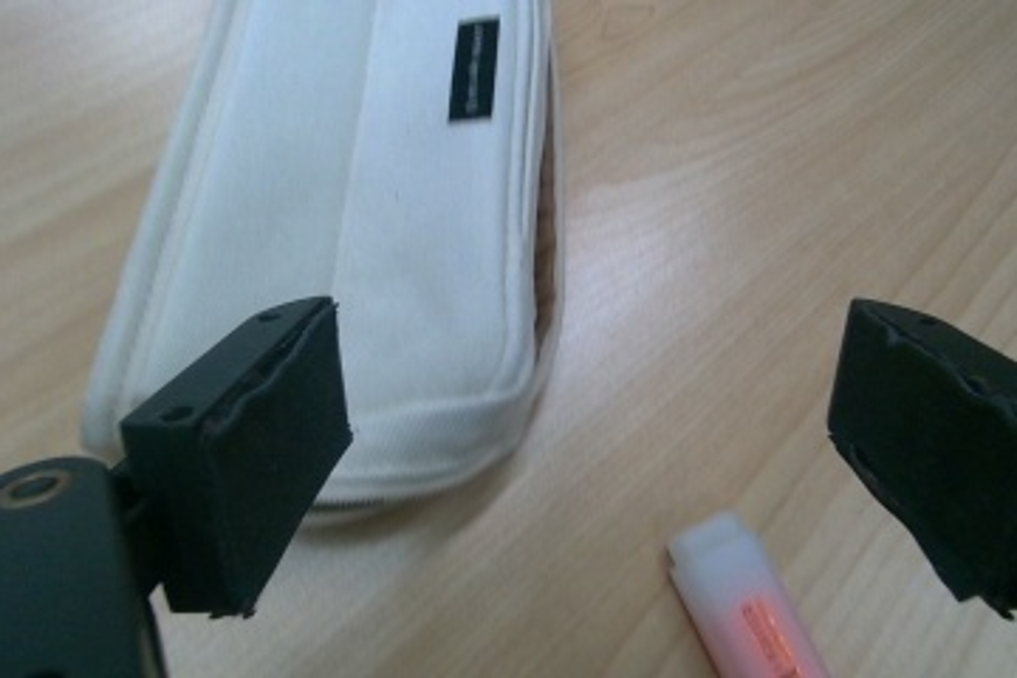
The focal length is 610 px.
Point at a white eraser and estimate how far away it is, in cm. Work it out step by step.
Location: (724, 574)
Edges: (701, 632), (781, 590)
Span in pixels = √((781 - 701)² + (632 - 590)²) = 90 px
Physical span ≈ 2.3 cm
Depth = focal length · physical span / span in pixels = 610 · 2.3 / 90 = 15.6 cm
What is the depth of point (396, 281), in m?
0.15
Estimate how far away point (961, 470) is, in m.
0.07
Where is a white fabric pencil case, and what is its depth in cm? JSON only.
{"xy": [357, 165], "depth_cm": 17.0}
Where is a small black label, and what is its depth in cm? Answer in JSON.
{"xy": [473, 77], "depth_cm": 17.5}
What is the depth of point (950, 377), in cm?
7.6
